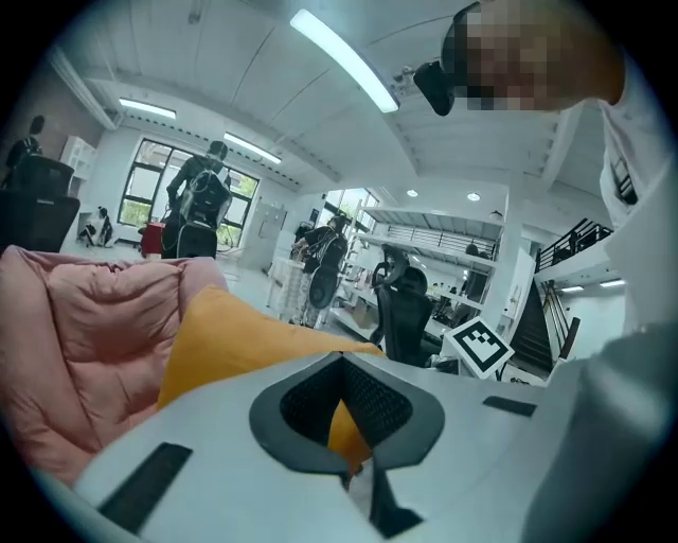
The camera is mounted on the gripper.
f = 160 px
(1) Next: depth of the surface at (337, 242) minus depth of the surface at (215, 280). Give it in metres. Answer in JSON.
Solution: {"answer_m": 1.23}
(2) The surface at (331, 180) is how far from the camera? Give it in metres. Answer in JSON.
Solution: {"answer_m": 3.55}
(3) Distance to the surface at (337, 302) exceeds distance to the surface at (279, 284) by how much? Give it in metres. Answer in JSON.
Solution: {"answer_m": 0.71}
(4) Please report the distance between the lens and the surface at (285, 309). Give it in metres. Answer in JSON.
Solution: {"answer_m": 1.82}
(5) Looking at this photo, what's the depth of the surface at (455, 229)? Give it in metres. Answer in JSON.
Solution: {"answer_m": 1.76}
